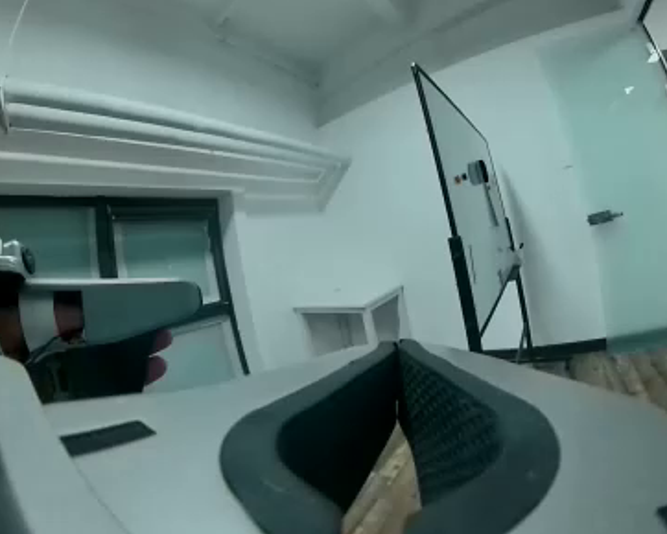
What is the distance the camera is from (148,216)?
199.8 centimetres

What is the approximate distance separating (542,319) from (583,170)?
1150 millimetres

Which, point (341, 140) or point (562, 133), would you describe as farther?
point (341, 140)

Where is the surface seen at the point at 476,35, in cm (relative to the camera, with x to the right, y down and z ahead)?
(117.1, -197.4, 165.4)

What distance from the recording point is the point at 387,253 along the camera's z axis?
257.9 cm

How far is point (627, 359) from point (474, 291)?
174.9cm

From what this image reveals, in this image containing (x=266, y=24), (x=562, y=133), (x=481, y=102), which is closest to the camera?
(x=562, y=133)

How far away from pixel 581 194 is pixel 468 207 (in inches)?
51.77

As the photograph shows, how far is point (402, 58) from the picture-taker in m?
2.137

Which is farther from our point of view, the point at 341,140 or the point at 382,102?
the point at 341,140

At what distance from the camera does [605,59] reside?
98.6 centimetres

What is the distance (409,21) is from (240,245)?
265.0 cm

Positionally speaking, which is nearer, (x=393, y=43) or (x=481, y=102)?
(x=481, y=102)

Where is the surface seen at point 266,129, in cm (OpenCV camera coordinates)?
(-67.3, -124.5, 242.1)

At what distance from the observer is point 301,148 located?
7.160 feet

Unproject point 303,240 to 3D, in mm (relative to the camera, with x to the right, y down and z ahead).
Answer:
(-307, -260, 2822)

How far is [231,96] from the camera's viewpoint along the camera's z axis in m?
2.129

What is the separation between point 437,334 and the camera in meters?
2.387

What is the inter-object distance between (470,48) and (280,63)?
195.0 cm

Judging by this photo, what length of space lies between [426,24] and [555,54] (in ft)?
4.223

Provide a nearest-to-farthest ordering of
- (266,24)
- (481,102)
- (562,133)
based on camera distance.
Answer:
(562,133) < (481,102) < (266,24)

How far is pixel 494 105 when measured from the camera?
1636 millimetres

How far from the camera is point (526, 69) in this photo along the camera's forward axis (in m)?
1.395
